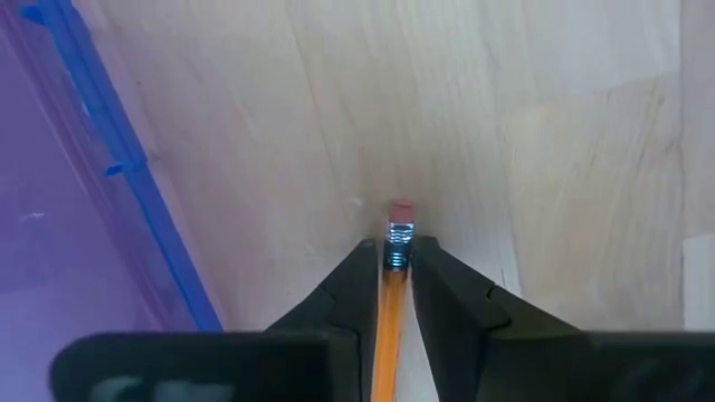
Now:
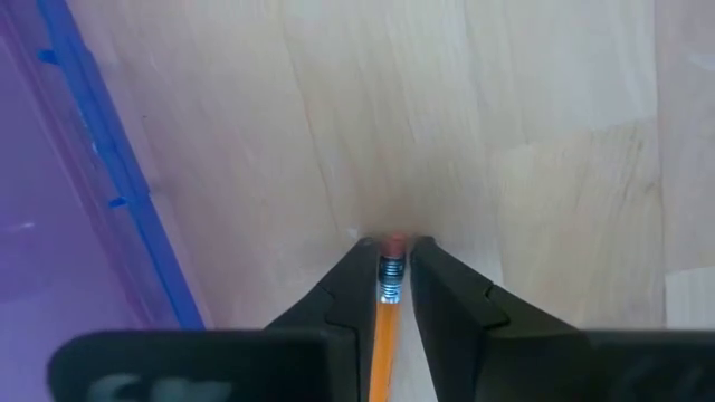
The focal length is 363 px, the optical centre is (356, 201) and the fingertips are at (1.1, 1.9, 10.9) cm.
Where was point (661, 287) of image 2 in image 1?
[679, 255]
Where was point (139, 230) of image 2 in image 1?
[138, 202]
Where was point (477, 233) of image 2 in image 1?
[487, 201]
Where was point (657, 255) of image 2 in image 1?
[675, 220]
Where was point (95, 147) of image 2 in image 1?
[86, 109]
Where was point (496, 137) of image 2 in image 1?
[507, 98]
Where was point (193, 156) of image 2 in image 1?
[191, 124]
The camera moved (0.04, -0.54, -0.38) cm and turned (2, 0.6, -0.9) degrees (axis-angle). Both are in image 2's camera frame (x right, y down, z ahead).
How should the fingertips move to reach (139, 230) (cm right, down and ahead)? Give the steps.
In image 1: (138, 202)
Lens distortion: small
Corrected for the turn = (138, 202) rotated by (-2, -0.6, 0.9) degrees = (133, 211)
Disparity in y = 211 − 230 = -19 px
Pixels from centre = 211 − 201 = 10 px
Depth = (focal length × move down − pixels from centre × move ahead) ÷ disparity = (363 × (-0.54) − 10 × (-0.38)) ÷ (-19) = (-196.02 − (-3.8)) ÷ (-19) = -192.22 ÷ (-19) = 10.1 cm
Right of the camera = (x − centre x) × depth ÷ focal length = (139 − 356) × 10.1 ÷ 363 = -6.0 cm
Down from the camera = (y − centre y) × depth ÷ focal length = (230 − 201) × 10.1 ÷ 363 = 0.8 cm
Offset = (right, down, depth) − fingertips = (-6.0, 0.8, 10.1) − (1.1, 1.9, 10.9) = (-7.1, -1.1, -0.8) cm
Between the fingers? no
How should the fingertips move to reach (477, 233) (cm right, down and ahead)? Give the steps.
In image 1: (487, 201)
Lens distortion: small
Corrected for the turn = (487, 201) rotated by (-2, -0.6, 0.9) degrees = (483, 216)
Disparity in y = 216 − 233 = -17 px
Pixels from centre = 216 − 201 = 15 px
Depth = (focal length × move down − pixels from centre × move ahead) ÷ disparity = (363 × (-0.54) − 15 × (-0.38)) ÷ (-17) = (-196.02 − (-5.7)) ÷ (-17) = -190.32 ÷ (-17) = 11.2 cm
Right of the camera = (x − centre x) × depth ÷ focal length = (477 − 356) × 11.2 ÷ 363 = 3.7 cm
Down from the camera = (y − centre y) × depth ÷ focal length = (233 − 201) × 11.2 ÷ 363 = 1.0 cm
Offset = (right, down, depth) − fingertips = (3.7, 1.0, 11.2) − (1.1, 1.9, 10.9) = (2.6, -0.9, 0.3) cm
Between the fingers? maybe
